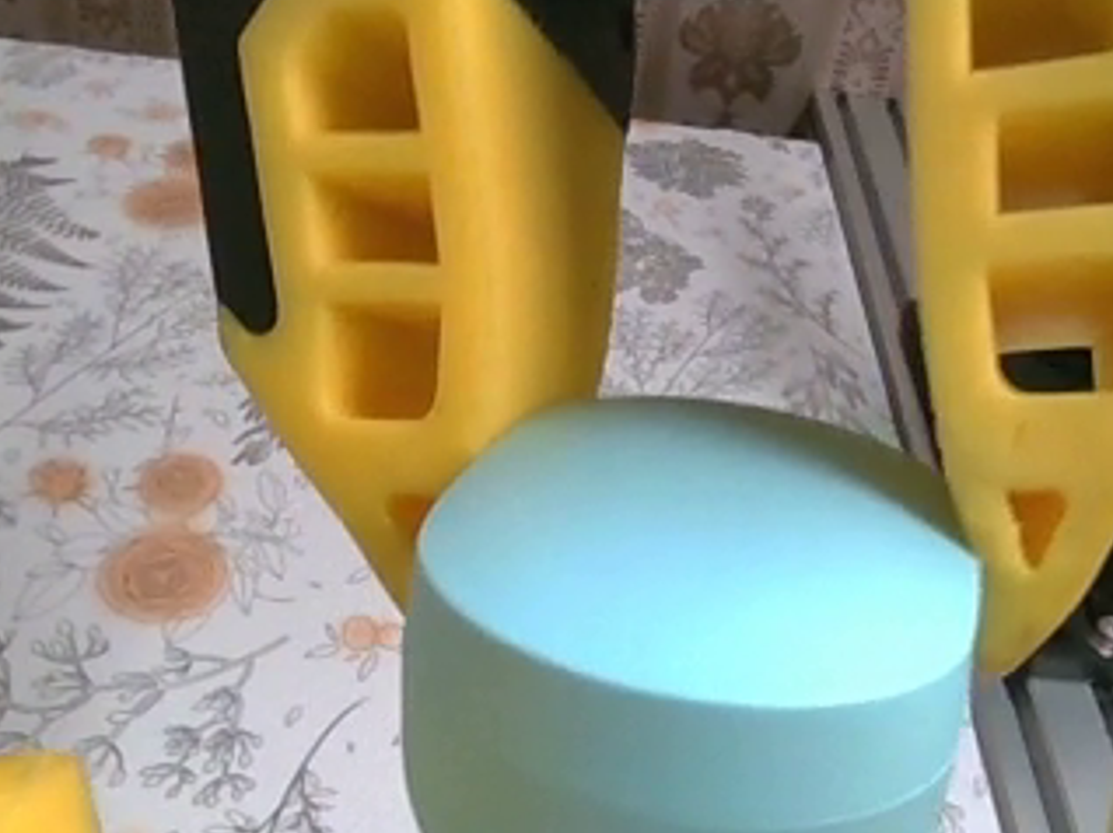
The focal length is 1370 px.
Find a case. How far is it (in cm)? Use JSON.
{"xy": [691, 694], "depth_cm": 7.8}
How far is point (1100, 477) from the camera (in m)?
0.10
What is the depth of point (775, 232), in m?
0.64
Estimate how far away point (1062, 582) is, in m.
0.10
